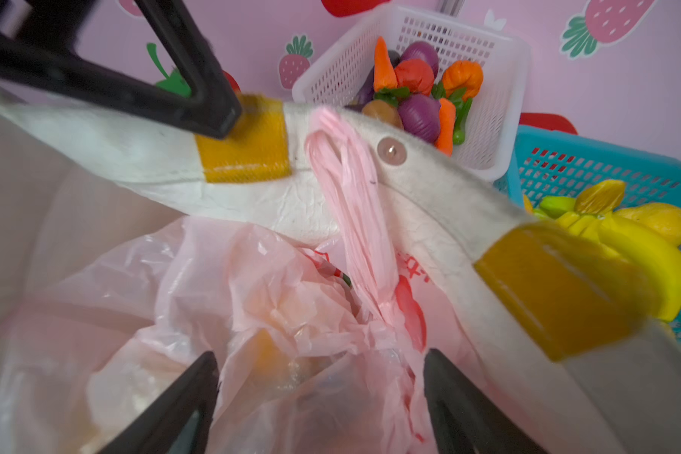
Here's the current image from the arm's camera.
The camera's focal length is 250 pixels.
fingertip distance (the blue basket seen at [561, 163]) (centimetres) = 39
